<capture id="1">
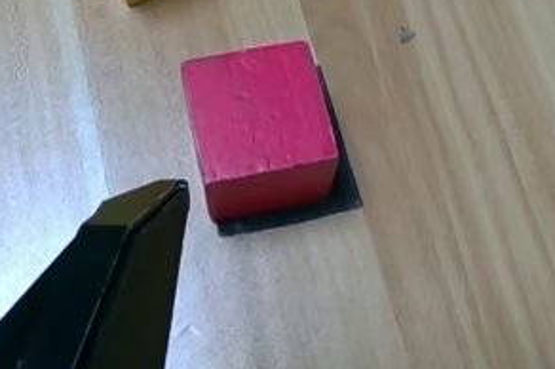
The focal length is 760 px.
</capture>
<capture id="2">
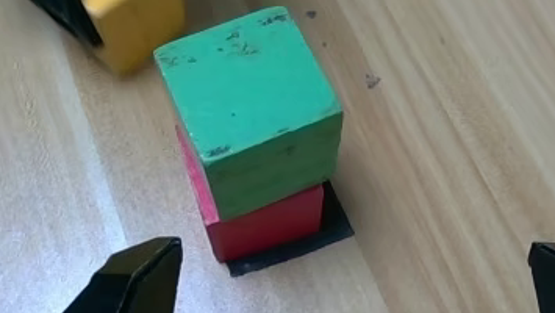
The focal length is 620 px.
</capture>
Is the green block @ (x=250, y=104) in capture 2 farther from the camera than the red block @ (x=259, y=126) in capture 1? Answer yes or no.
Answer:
no
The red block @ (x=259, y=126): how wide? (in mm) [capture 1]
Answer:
39
